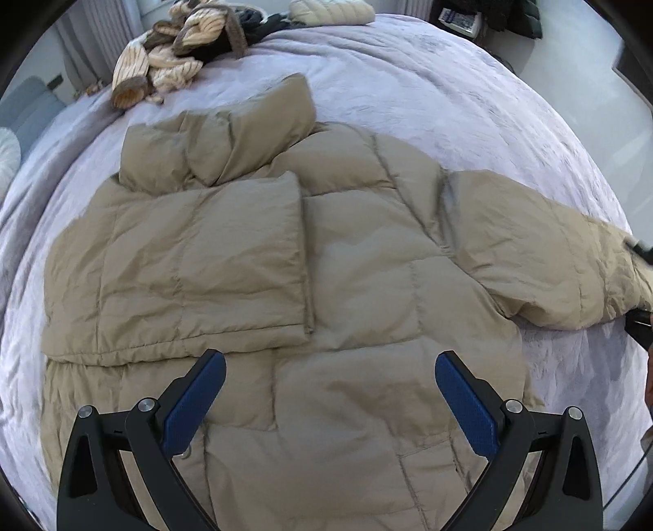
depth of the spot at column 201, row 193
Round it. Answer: Around 0.19 m.
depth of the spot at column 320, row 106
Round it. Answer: Around 0.29 m.
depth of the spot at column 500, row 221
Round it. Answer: Around 0.17 m.
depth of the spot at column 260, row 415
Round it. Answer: Around 0.14 m.
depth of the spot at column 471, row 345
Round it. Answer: Around 0.14 m.
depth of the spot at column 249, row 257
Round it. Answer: Around 0.16 m.
